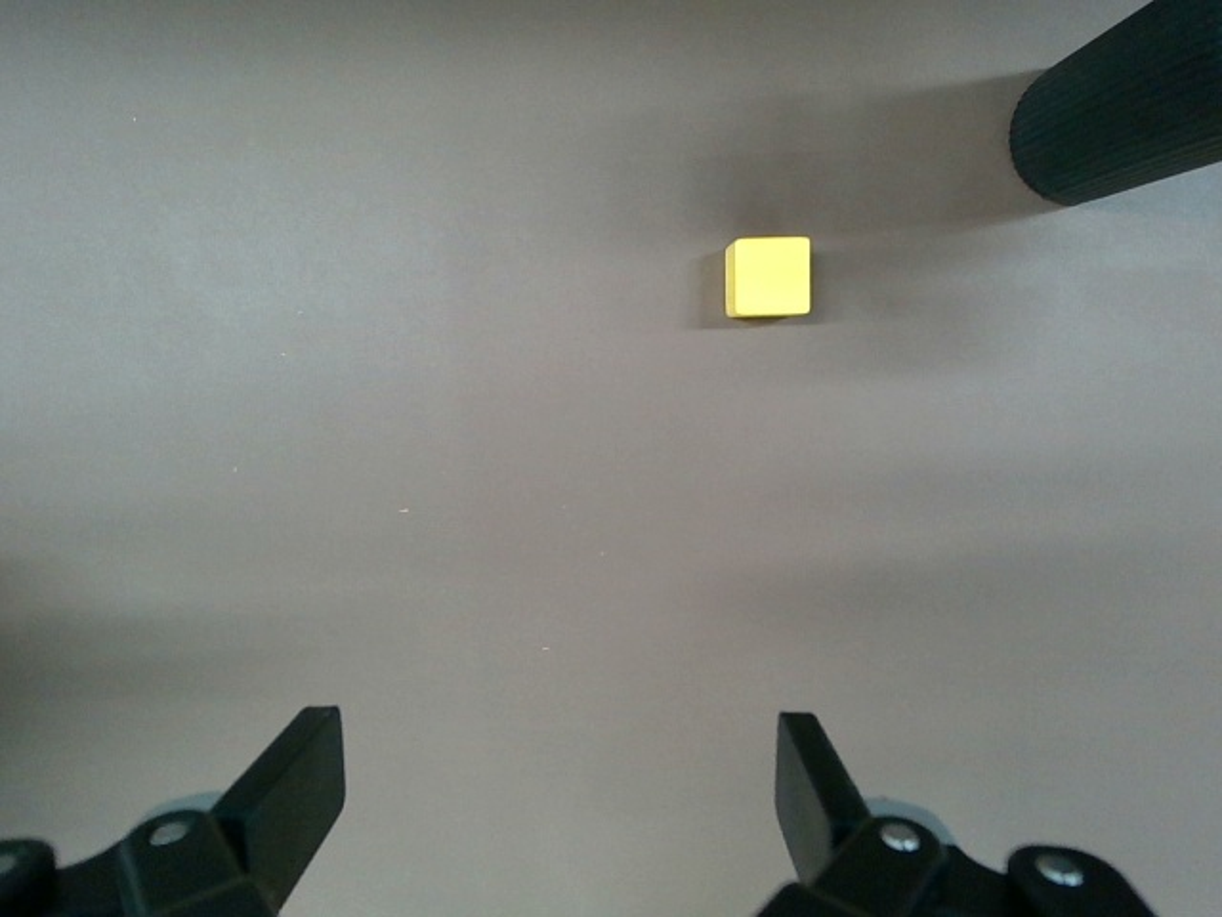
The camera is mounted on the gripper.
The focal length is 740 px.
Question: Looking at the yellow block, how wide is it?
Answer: 2.2 inches.

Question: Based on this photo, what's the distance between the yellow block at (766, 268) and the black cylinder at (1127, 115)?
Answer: 8.2 inches.

